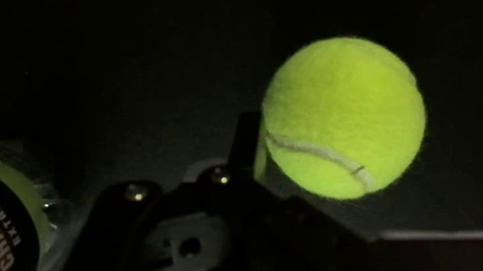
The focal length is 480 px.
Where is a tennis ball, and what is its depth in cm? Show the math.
Location: (344, 103)
Edges: (286, 175), (401, 60)
Span in pixels = √((401 - 286)² + (175 - 60)²) = 163 px
Real span ≈ 6.6 cm
Depth = focal length · real span / span in pixels = 480 · 6.6 / 163 = 19.4 cm
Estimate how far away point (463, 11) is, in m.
0.235
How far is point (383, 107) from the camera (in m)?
0.180
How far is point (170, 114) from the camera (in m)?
0.240
